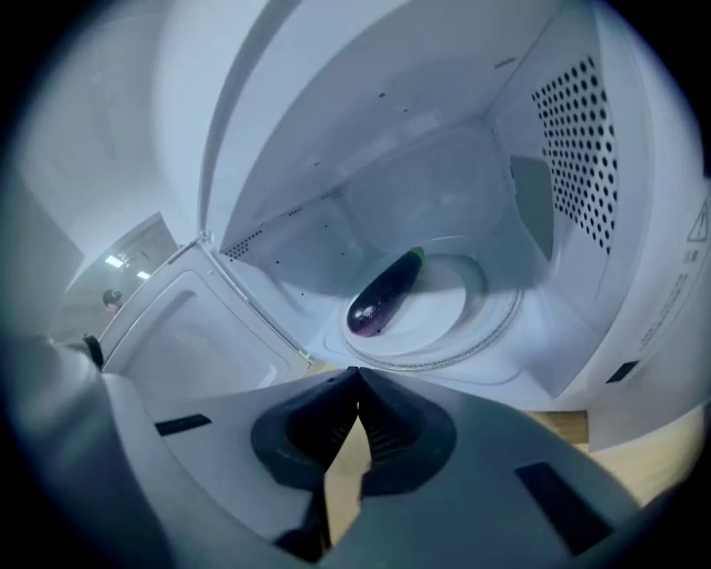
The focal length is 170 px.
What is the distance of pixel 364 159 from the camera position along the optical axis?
23.1cm

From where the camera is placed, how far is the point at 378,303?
0.616 feet

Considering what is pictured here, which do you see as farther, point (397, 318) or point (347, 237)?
point (347, 237)

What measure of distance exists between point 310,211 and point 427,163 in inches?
8.12

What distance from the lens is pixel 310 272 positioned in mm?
278

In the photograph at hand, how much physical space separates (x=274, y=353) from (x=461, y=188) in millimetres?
372

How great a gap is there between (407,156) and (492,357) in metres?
0.282

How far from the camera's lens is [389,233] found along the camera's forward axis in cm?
33.0

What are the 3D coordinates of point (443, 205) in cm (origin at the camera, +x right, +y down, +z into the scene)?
(14.2, -13.0, 24.5)

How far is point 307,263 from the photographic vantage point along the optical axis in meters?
0.275

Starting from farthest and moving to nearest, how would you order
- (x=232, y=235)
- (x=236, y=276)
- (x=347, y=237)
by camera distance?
(x=347, y=237) → (x=236, y=276) → (x=232, y=235)

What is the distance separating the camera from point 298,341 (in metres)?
0.237

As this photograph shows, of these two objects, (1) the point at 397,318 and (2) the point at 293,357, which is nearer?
(1) the point at 397,318

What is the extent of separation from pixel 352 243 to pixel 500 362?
1.042ft

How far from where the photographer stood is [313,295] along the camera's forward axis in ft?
0.910

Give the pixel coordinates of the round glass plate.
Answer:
(456, 306)

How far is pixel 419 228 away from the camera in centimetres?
29.2

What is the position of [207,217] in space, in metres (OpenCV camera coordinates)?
(-0.134, -0.059, 0.114)
